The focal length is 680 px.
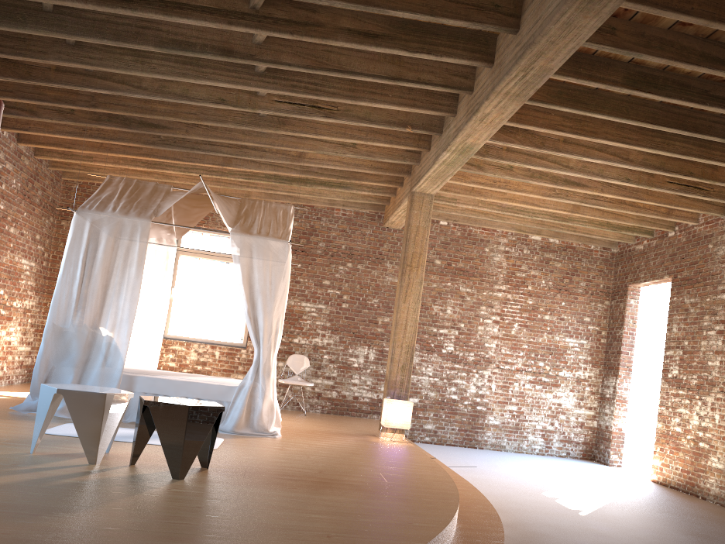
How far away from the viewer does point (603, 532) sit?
564 centimetres

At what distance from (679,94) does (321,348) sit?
6.81m

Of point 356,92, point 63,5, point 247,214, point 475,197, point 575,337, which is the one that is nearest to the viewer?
point 63,5

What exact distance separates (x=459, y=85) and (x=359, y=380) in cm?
603

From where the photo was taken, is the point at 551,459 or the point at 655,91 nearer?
the point at 655,91

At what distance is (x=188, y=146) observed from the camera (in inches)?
342

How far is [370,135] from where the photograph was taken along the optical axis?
7.76 m

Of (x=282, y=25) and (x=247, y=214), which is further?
(x=247, y=214)

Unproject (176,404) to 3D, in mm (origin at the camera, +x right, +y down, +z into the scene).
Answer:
(-1224, 879, 4546)

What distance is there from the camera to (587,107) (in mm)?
6199

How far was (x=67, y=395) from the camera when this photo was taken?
4696mm

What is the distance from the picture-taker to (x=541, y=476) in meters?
8.71

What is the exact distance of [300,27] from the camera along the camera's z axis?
17.5 ft

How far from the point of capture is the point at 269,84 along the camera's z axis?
6.48 metres

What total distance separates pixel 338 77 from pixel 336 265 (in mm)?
4910

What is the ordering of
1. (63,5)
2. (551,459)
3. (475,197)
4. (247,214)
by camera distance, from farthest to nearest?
(551,459), (475,197), (247,214), (63,5)

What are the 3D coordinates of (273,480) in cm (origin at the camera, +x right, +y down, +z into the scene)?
(-63, 148, 482)

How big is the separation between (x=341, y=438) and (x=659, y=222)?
575 centimetres

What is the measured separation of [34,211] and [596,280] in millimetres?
8816

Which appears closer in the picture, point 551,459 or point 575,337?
point 551,459

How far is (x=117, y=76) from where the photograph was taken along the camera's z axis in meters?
6.91

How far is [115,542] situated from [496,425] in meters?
8.93

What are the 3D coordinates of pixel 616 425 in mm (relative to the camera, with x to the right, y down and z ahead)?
(4181, 2512, 10809)
